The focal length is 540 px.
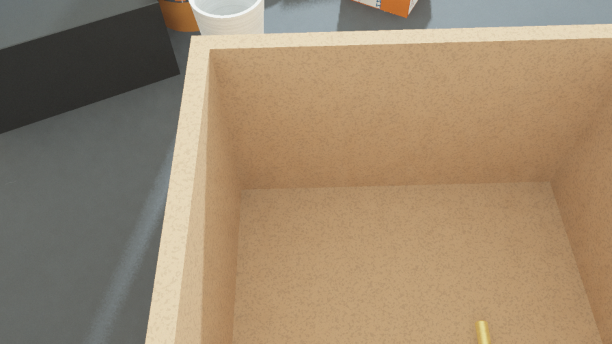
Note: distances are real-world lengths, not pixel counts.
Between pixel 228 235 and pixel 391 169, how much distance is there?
0.151 meters

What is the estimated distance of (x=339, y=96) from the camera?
0.379 metres

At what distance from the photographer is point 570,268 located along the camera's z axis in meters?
0.429

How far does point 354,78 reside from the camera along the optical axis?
1.195ft

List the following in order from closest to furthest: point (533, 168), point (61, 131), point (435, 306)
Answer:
point (435, 306) → point (533, 168) → point (61, 131)

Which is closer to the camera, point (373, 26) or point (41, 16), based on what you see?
point (41, 16)

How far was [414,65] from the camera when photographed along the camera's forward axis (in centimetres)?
35.5

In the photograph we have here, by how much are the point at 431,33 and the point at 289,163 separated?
6.34 inches

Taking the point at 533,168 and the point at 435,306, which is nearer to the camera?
the point at 435,306

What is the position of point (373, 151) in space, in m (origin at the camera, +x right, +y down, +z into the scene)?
(0.054, -0.017, 0.433)

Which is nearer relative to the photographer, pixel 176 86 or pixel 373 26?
pixel 176 86

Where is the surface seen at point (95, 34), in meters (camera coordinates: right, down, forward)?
(-0.190, -0.125, 0.485)

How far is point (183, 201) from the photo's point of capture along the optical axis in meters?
0.277

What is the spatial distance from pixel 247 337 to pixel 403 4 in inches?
15.54

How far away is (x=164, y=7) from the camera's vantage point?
580 mm

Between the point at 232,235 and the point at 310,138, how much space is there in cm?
9.7

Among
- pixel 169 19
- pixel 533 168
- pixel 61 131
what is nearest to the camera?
pixel 533 168

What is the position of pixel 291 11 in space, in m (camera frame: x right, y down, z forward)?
(-0.016, -0.186, 0.617)

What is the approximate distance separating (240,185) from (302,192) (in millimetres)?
55

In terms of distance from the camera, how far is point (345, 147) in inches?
16.86

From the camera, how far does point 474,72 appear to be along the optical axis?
36.1 cm

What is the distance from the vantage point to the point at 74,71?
0.505 meters

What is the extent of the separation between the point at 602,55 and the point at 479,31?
84 millimetres
